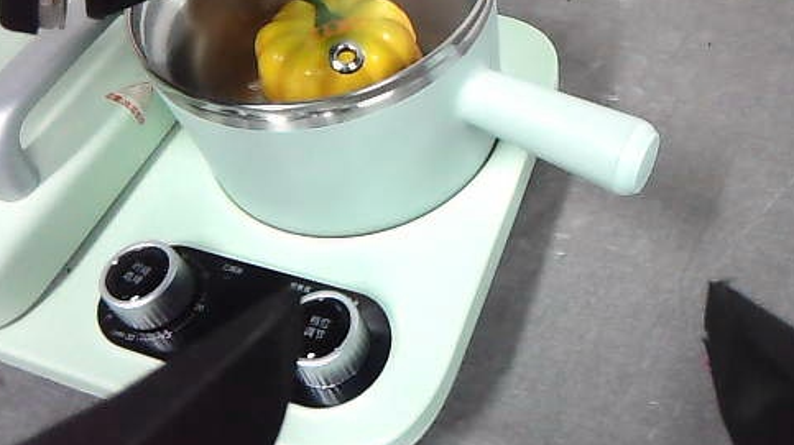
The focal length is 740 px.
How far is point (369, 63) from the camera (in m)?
0.353
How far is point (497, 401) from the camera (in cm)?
34.7
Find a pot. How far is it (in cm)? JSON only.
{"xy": [362, 160], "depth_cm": 30.2}
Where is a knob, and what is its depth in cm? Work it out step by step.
Position in the image: (147, 283)
Opposite edges: (116, 254), (178, 316)
Size in the image = sqrt((178 - 116)^2 + (316 - 254)^2) = 88 px
True size ≈ 3.7 cm
Depth = focal length * true size / size in the image = 740 * 3.7 / 88 = 31.1 cm
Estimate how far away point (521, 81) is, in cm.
31.4
